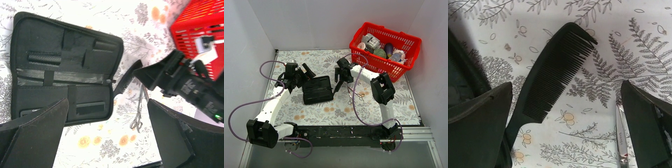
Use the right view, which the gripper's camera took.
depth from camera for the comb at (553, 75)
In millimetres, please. 177
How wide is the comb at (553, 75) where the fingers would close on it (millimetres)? 37
